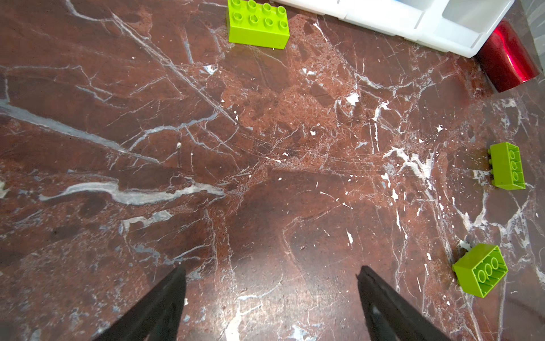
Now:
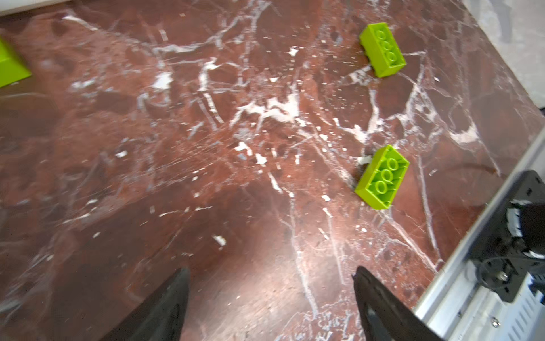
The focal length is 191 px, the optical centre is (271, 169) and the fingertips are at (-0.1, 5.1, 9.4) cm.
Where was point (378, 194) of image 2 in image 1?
[478, 281]
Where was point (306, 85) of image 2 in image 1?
[440, 158]
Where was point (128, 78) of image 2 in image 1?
[333, 83]
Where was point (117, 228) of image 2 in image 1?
[292, 183]
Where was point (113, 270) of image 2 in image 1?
[280, 211]
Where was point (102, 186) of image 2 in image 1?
[294, 147]
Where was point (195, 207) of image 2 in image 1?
[342, 201]
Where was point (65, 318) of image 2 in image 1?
[242, 224]
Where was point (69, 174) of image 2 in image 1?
[279, 127]
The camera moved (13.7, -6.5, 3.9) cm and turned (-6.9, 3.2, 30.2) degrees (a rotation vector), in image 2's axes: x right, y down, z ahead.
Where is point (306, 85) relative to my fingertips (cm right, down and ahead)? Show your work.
In image 1: (440, 158)
Lens distortion: small
Corrected for the turn = (440, 158) rotated by (6.9, -3.2, -30.2) degrees = (395, 56)
Parallax in x = 395 − 306 = 89 px
Pixels from centre = 395 − 271 = 124 px
Depth = (focal length × move right − pixels from centre × move ahead) ÷ parallax = (191 × 13.7 − 124 × 3.9) ÷ 89 = (2616.7 − 483.6) ÷ 89 = 2133.1 ÷ 89 = 24.0 cm
Right of the camera ≈ 4.3 cm
Down from the camera ≈ -9.9 cm
Offset = (right, down, depth) − fingertips = (4.3, -9.9, 24.0) − (-0.1, 5.1, 9.4) = (4.4, -15.0, 14.6) cm
Between the fingers? no
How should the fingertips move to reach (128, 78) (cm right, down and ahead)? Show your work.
In image 1: (333, 83)
Lens distortion: small
Corrected for the turn = (333, 83) rotated by (6.9, -3.2, -30.2) degrees = (265, 37)
Parallax in x = 265 − 128 = 137 px
Pixels from centre = 265 − 271 = -6 px
Depth = (focal length × move right − pixels from centre × move ahead) ÷ parallax = (191 × 13.7 − (-6) × 3.9) ÷ 137 = (2616.7 − (-23.4)) ÷ 137 = 2640.1 ÷ 137 = 19.3 cm
Right of the camera ≈ -14.5 cm
Down from the camera ≈ -8.7 cm
Offset = (right, down, depth) − fingertips = (-14.5, -8.7, 19.3) − (-0.1, 5.1, 9.4) = (-14.4, -13.8, 9.9) cm
Between the fingers? no
